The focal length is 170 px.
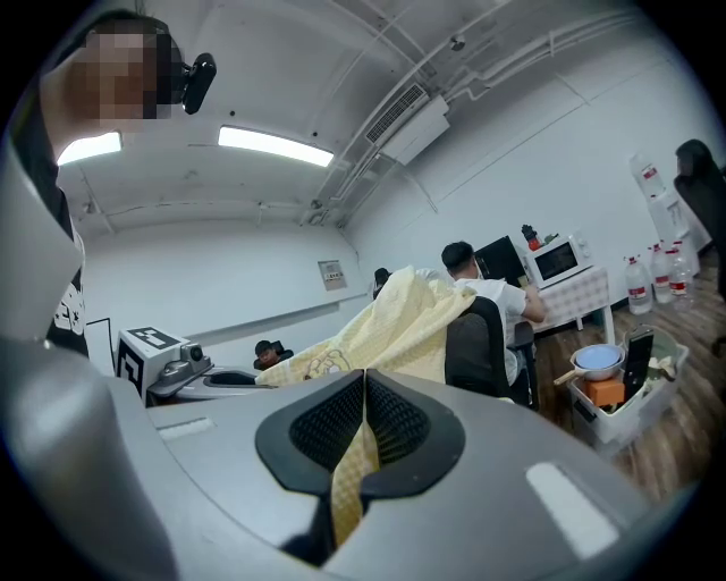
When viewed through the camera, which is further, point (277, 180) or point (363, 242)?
point (363, 242)

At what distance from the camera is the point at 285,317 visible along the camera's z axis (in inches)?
91.28

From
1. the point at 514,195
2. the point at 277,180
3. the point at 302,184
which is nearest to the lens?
the point at 514,195

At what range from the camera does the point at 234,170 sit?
1.673 m

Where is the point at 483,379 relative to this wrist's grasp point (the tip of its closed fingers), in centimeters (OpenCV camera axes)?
(39.7, 26.3, 34.9)

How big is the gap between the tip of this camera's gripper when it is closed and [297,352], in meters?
2.518

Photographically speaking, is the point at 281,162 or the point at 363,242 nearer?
the point at 281,162

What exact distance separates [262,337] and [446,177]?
10.871 ft

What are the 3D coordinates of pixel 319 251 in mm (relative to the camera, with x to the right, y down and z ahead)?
(-845, -596, 3035)

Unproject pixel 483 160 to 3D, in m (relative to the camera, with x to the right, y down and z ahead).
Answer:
(1.487, -1.554, 1.617)

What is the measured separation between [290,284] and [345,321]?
1108 millimetres

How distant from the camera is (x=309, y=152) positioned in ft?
5.032

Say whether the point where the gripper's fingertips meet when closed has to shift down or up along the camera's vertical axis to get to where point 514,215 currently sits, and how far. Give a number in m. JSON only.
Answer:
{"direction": "up", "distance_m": 0.853}

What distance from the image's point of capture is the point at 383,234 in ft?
9.750

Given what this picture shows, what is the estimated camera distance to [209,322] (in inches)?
63.44

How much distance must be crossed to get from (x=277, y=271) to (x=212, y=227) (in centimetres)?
120.5

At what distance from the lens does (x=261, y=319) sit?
2.046 meters

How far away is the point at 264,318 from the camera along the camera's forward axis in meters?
2.077

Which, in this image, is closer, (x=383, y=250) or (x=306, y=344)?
(x=306, y=344)

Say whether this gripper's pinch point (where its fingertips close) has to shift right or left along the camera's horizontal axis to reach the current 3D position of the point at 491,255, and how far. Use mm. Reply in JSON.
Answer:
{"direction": "right", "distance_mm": 1230}

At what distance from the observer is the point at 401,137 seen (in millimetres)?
1726

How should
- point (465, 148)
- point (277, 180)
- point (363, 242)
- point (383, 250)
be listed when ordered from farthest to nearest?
point (363, 242)
point (383, 250)
point (277, 180)
point (465, 148)

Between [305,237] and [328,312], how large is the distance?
1.405 meters

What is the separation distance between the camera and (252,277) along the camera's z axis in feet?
7.024

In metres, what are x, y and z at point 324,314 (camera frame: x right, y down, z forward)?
(-0.662, 0.505, 2.721)

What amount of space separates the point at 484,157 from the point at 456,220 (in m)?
0.926

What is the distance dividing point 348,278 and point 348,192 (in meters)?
1.580
